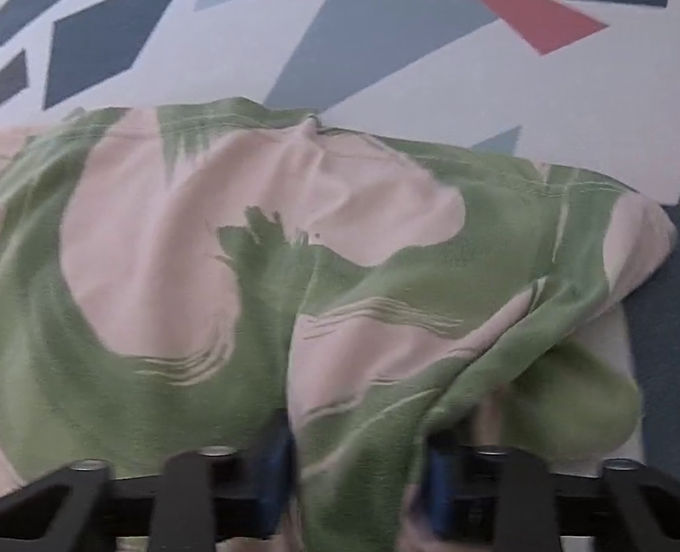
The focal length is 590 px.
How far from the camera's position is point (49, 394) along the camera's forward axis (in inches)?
6.96

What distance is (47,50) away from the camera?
36.5 cm

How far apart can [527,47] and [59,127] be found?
24.9 cm

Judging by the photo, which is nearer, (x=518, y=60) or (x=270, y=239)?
(x=270, y=239)

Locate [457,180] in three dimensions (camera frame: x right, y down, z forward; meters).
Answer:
(0.041, -0.033, 0.202)

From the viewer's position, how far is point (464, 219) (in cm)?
17.6

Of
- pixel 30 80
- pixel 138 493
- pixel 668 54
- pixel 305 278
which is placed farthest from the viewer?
pixel 30 80

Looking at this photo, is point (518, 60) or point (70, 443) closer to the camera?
point (70, 443)

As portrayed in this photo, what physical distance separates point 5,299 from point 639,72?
1.005 ft

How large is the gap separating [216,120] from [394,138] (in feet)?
0.260

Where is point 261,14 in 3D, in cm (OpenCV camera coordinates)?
(-4.8, -15.8, 33.5)

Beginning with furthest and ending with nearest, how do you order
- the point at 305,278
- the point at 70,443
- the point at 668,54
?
1. the point at 668,54
2. the point at 305,278
3. the point at 70,443

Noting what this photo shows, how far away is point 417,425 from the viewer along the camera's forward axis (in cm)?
12.1

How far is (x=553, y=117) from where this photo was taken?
0.812 feet

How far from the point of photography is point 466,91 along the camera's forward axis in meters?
0.264

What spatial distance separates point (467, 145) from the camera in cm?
24.3

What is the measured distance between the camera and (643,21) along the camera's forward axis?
0.286 meters

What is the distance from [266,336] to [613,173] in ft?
0.505

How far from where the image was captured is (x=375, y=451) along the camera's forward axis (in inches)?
4.69

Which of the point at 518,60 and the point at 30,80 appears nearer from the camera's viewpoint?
the point at 518,60

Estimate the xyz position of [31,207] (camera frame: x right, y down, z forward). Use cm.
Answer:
(-13.9, -3.1, 24.2)

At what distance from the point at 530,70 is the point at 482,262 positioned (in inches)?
6.10

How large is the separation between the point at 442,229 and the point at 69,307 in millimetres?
134
